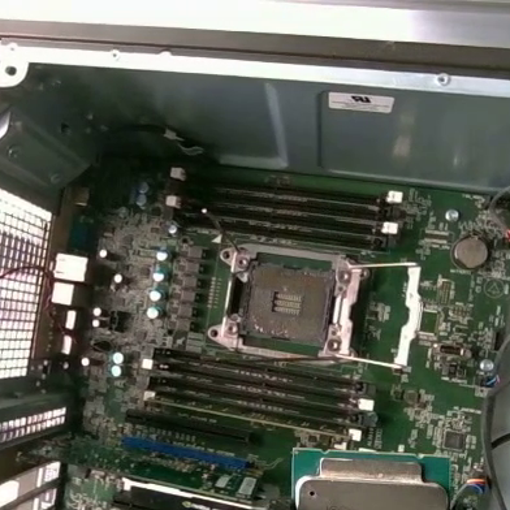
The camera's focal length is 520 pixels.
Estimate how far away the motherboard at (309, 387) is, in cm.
34.6
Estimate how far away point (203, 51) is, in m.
0.217
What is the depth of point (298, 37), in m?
0.209
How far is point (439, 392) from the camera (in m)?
0.329
